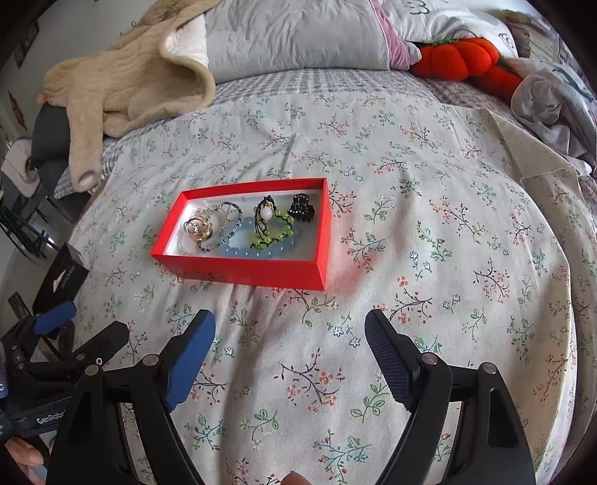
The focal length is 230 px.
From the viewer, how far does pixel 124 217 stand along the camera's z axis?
346 millimetres

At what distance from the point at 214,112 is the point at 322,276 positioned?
1.495ft

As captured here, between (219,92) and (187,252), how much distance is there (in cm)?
56.0

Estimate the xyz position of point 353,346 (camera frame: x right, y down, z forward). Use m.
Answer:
(0.053, 0.082, 0.182)

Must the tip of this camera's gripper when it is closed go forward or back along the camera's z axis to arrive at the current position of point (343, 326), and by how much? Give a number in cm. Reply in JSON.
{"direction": "forward", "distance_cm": 6.1}

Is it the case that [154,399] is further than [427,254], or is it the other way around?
[427,254]

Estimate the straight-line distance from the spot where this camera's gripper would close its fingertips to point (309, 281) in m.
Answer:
0.072

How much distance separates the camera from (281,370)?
17.7 centimetres

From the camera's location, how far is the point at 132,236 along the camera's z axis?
31.2 cm

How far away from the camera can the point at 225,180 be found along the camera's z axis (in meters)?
0.331

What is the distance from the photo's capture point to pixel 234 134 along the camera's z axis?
423 mm

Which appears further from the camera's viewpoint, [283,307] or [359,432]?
[283,307]

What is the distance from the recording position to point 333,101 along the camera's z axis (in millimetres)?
375

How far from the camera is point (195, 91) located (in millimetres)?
475

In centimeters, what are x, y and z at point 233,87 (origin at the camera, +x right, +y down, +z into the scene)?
(-17.5, -48.4, 53.5)

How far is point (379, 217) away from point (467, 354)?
177 millimetres

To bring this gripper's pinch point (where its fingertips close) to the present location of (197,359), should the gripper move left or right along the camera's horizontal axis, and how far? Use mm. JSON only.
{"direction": "left", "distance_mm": 42}

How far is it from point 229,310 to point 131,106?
0.951 m

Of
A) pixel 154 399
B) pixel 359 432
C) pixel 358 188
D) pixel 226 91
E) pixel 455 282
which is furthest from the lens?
pixel 226 91

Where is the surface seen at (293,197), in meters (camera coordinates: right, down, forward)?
(0.002, -0.055, 0.226)

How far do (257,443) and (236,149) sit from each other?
0.460 m

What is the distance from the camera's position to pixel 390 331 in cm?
8.7

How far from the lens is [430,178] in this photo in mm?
259

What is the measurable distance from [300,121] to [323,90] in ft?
0.342

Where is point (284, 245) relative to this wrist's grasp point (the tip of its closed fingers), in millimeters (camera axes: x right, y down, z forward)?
(-8, -42, 70)

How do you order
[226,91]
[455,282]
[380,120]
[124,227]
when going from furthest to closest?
[226,91], [380,120], [124,227], [455,282]
